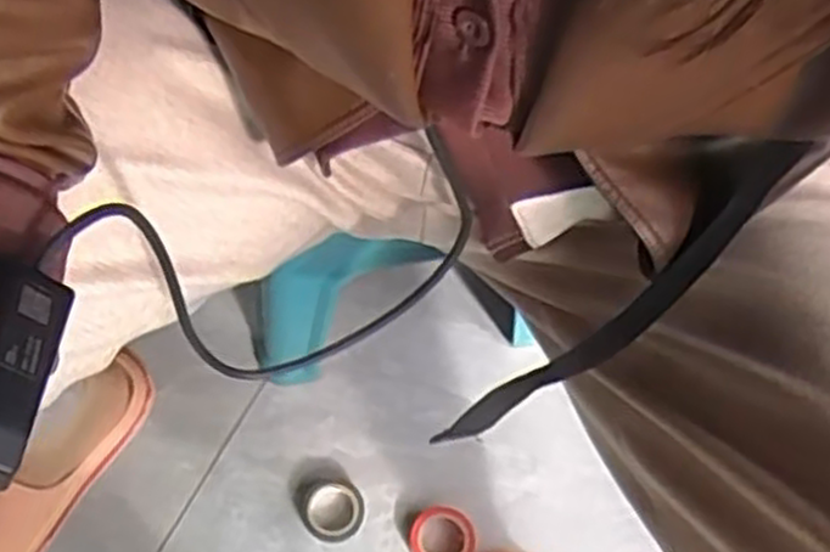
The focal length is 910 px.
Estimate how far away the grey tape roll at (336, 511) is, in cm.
78.8
